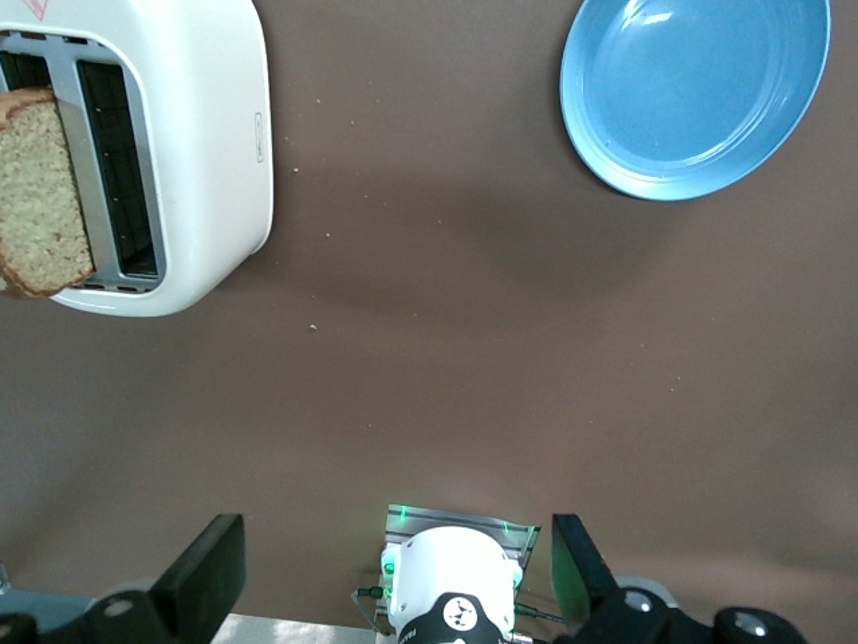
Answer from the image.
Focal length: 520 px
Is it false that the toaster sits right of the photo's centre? yes
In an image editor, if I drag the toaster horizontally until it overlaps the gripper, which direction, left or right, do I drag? right
